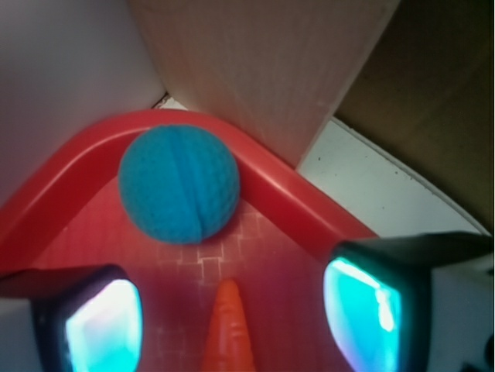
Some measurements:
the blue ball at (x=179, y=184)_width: 1.4 in.
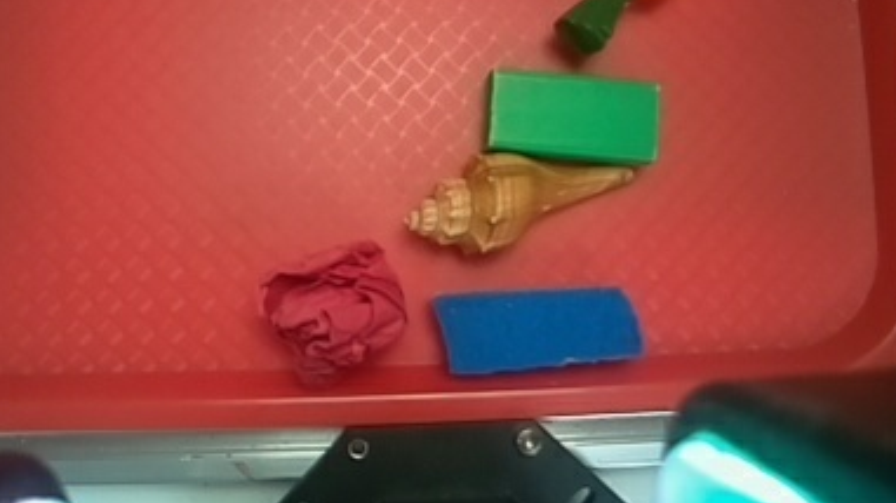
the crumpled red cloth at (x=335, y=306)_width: 1.8 in.
